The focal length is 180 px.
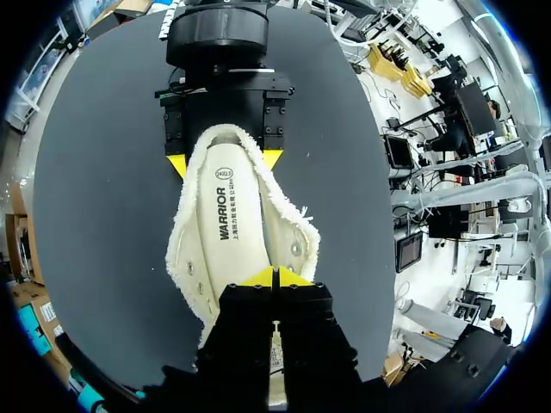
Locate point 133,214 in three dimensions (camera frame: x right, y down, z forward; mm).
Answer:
(-168, 15, 162)

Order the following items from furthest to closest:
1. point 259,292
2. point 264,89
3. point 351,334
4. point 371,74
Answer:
point 371,74
point 351,334
point 264,89
point 259,292

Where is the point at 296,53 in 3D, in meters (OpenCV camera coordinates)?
(0.034, -0.265, 0.245)

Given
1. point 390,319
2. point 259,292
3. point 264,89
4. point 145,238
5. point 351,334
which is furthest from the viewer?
point 390,319

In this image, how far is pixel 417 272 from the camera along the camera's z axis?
132.4 centimetres

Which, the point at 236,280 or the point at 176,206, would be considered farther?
the point at 176,206

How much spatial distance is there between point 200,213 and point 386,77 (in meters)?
2.346

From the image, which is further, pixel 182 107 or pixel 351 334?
pixel 351 334

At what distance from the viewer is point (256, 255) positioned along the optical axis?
0.504 feet

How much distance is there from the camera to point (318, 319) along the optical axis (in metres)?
0.064

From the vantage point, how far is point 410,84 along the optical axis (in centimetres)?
148.2

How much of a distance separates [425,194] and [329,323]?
1.082 meters

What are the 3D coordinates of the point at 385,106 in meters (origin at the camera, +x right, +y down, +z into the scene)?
(1.070, -0.949, 1.390)

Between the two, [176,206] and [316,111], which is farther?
[316,111]

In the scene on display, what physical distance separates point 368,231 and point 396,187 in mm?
1052

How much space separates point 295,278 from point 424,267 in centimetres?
213.7

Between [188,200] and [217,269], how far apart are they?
6.5cm

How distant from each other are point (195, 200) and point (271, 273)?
0.292 ft

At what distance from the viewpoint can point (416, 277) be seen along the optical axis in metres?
1.317

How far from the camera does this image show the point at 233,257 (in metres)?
0.150

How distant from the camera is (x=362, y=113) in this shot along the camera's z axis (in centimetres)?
26.7

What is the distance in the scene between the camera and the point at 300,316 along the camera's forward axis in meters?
0.066

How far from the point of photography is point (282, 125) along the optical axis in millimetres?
168
